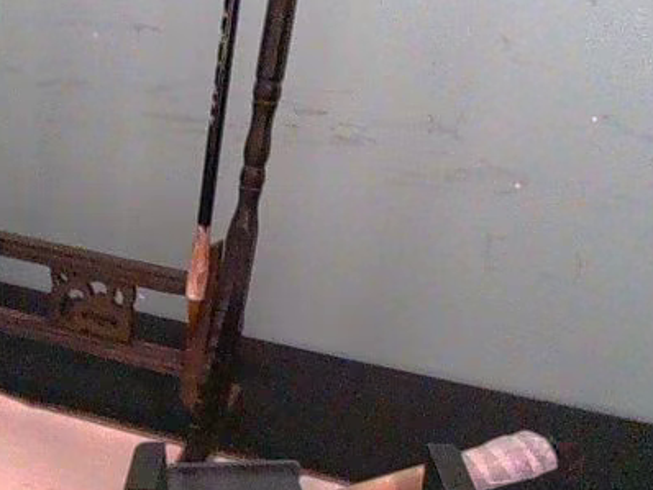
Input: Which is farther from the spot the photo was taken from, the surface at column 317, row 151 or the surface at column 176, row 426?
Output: surface at column 317, row 151
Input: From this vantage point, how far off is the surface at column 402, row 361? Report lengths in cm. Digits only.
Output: 51
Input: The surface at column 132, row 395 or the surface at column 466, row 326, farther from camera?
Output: surface at column 466, row 326
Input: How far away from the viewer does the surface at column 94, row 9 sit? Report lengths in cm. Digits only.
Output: 46
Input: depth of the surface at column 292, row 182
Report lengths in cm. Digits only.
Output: 48
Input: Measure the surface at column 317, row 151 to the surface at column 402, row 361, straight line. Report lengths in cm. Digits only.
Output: 17
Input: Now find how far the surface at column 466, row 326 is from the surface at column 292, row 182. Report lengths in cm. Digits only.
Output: 17
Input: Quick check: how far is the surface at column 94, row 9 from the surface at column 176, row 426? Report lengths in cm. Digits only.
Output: 30
